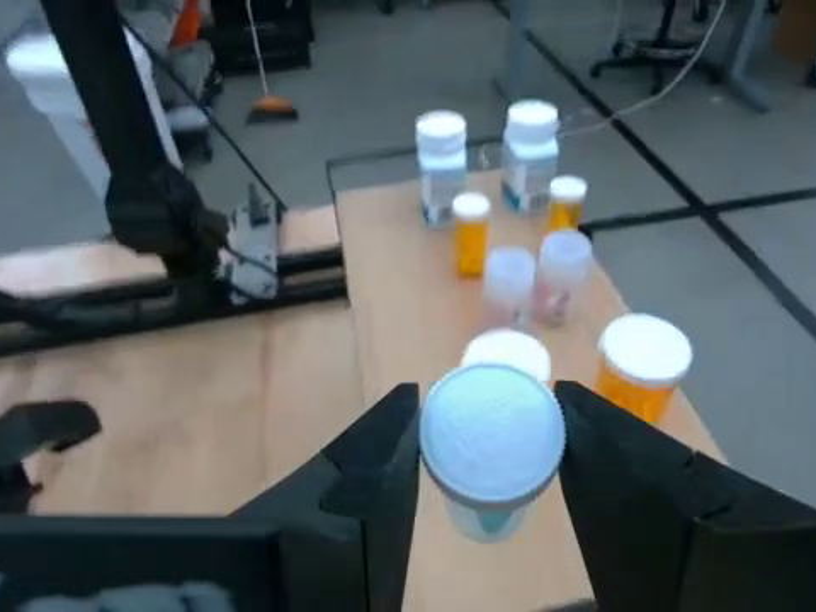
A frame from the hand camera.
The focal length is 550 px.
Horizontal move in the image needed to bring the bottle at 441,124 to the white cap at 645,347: right.
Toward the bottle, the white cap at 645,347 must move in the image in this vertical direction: up.
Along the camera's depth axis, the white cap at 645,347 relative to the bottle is closer.
